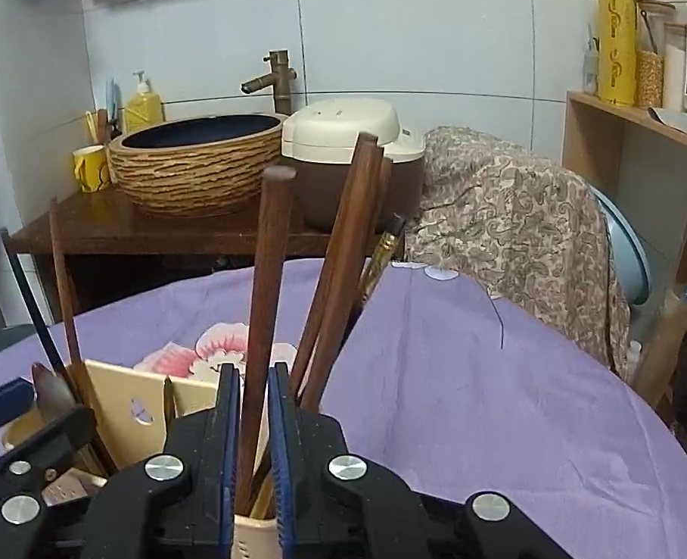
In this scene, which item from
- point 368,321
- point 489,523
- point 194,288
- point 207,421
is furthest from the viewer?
point 194,288

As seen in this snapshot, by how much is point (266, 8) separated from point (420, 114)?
1.502 ft

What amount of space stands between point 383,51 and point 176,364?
90.4 centimetres

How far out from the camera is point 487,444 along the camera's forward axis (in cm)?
36.0

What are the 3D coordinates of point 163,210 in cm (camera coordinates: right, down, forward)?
(-32.9, -12.6, 80.2)

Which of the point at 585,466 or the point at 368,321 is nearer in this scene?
the point at 585,466

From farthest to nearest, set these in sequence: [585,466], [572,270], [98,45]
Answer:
[98,45] > [572,270] > [585,466]

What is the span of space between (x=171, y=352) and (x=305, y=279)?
0.186 m

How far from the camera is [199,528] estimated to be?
0.212 feet

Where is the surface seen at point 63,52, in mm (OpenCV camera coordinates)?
(-674, -570, 900)

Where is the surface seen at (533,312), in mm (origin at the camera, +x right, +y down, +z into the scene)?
(344, 60, 786)

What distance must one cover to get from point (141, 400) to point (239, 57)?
1.028 meters

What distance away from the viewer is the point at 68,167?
98.4cm

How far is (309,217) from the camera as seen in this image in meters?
0.755

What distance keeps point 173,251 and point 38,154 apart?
46.5cm

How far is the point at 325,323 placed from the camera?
17.4 centimetres

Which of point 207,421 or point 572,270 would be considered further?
point 572,270

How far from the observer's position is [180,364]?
448 millimetres

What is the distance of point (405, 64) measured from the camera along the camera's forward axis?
3.425 feet

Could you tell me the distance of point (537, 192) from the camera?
71.1cm

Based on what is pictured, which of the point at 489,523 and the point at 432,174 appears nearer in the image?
the point at 489,523

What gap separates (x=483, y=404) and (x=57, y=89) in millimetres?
1116

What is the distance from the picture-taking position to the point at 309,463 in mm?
84
